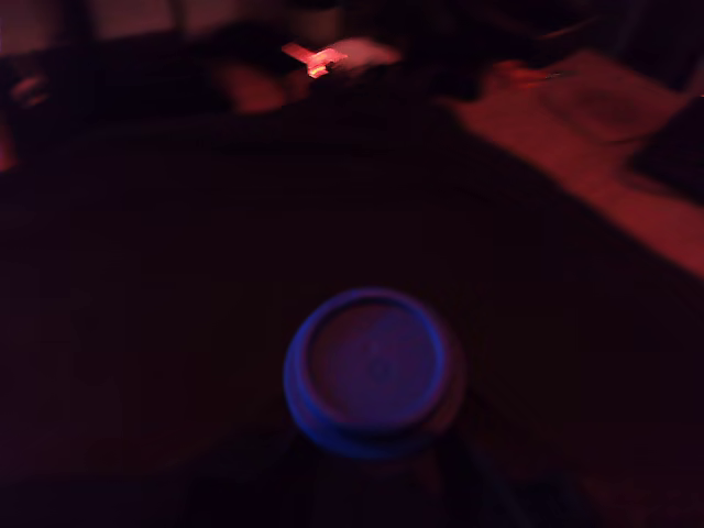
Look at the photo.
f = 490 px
the spot at pixel (165, 37) camera range:
52.7 cm
farther from viewpoint the spot at pixel (641, 340) vs the spot at pixel (614, 430):
The spot at pixel (641, 340)
further back: the spot at pixel (634, 100) or the spot at pixel (424, 149):
The spot at pixel (634, 100)
the spot at pixel (411, 238) z-depth:
34.9 cm
sensor-to-spot at pixel (152, 205) distance:
34.7 cm
the spot at pixel (614, 430)–the spot at pixel (634, 100) distance:
38.9 cm
